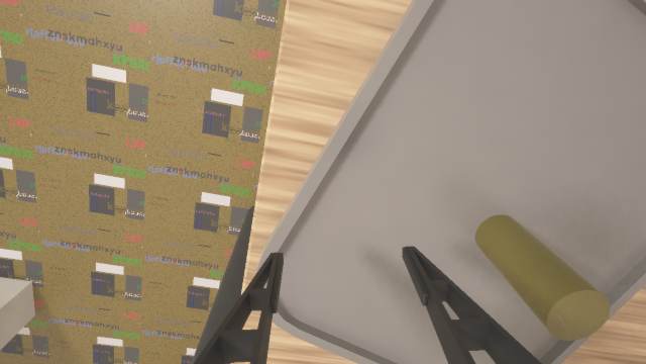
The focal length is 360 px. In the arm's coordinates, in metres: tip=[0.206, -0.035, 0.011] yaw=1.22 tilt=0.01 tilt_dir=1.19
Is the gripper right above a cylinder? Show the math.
Cylinder: pixel (542, 279)
Spot straight below the gripper: (333, 194)
Error right in the image ~ 0.103 m
Error up in the image ~ -0.025 m
Image right, in the arm's axes = (cos(yaw), sin(yaw)) = (cos(1.22), sin(1.22)) = (0.344, 0.939)
Image up, in the arm's axes = (-sin(yaw), cos(yaw)) = (-0.939, 0.344)
Move = error right * image right + error up * image up = 0.103 * (0.344, 0.939) + (-0.025) * (-0.939, 0.344) = (0.059, 0.088) m
Target = tip + move = (0.206, -0.035) + (0.059, 0.088) = (0.265, 0.053) m
Length of the move = sqrt(0.059**2 + 0.088**2) = 0.106 m
Lined up (within 0.02 m)? 0.106 >= 0.02, so no
